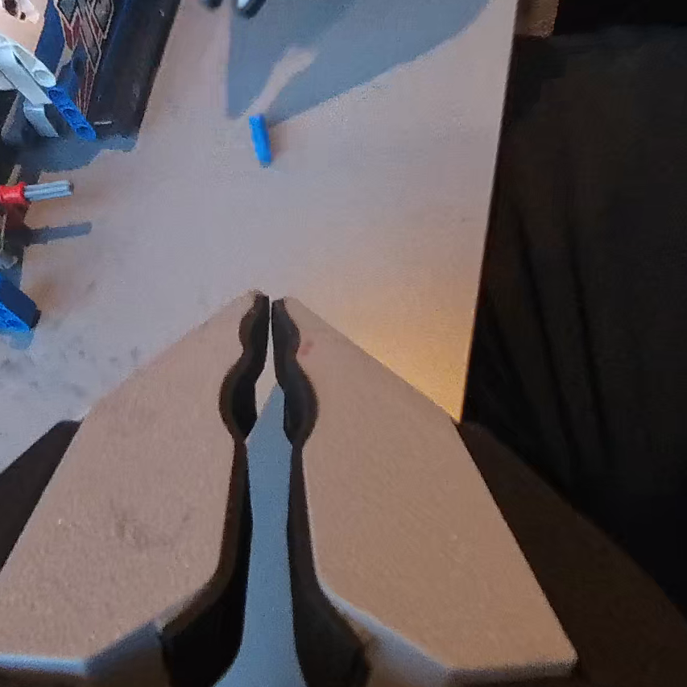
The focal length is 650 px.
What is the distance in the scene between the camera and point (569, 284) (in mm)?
277

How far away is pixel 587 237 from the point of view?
0.932 ft

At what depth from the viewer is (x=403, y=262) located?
0.623 feet

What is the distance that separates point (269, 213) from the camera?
0.201 meters

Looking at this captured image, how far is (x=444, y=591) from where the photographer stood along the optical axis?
0.238 ft

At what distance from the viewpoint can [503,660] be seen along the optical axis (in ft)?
0.217
